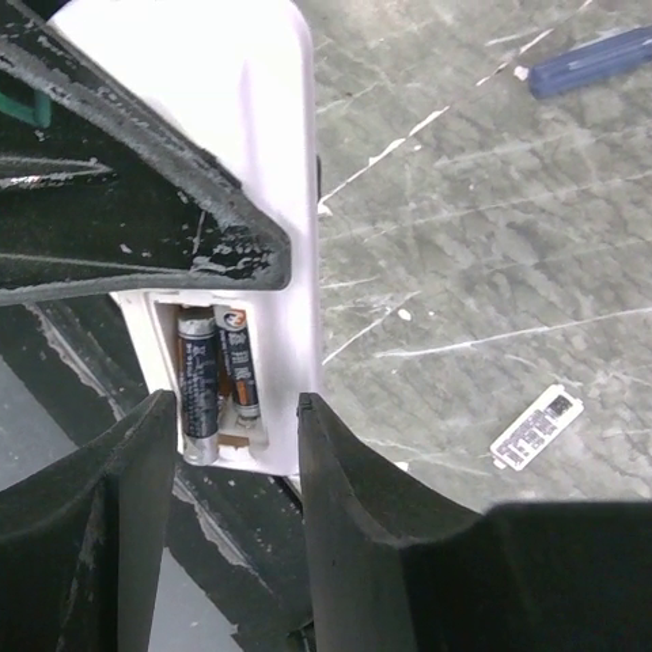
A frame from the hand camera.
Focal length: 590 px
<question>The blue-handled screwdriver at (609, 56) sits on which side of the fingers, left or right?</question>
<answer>I'm going with right.</answer>
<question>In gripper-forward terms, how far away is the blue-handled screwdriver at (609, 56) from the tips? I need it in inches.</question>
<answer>About 7.6 in.</answer>
